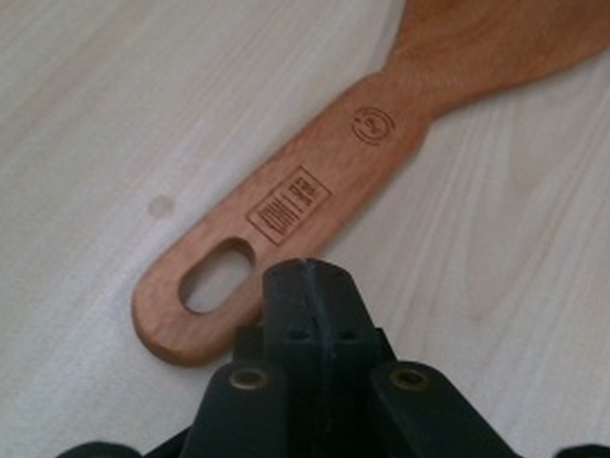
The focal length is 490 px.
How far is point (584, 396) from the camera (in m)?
0.120
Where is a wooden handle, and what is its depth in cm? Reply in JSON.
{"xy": [281, 216], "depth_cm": 11.8}
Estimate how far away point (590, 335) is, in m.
0.126
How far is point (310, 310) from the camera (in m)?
0.080
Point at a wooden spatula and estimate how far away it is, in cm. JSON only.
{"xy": [474, 48], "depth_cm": 14.8}
